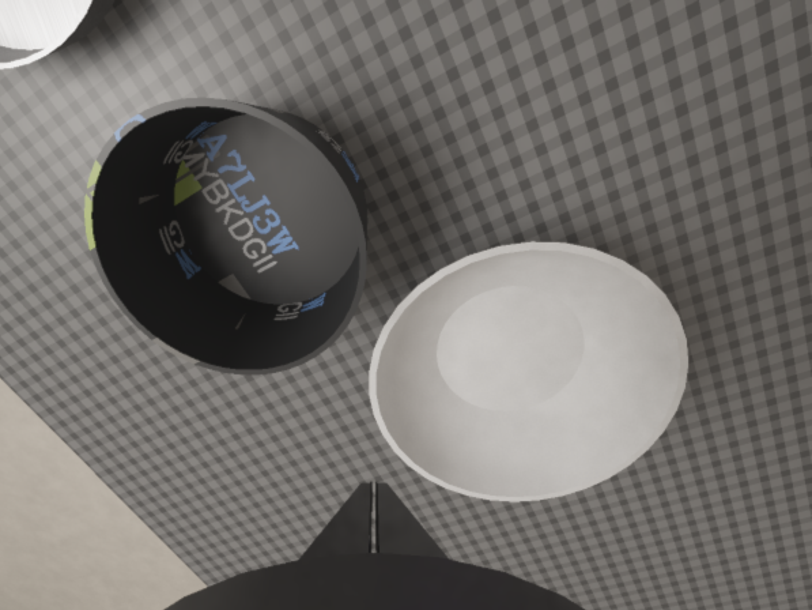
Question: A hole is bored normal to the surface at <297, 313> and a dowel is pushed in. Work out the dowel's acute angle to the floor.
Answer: 6°

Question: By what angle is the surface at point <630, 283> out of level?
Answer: 61°

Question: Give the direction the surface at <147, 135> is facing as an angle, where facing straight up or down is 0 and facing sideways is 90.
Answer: 85°

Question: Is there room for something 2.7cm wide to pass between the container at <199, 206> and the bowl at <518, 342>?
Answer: no

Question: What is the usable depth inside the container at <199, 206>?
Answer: 5.0cm

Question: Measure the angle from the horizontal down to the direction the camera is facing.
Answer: 65°

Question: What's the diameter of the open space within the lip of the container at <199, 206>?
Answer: 9.2cm

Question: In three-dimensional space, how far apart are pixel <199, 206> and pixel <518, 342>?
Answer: 15.8cm

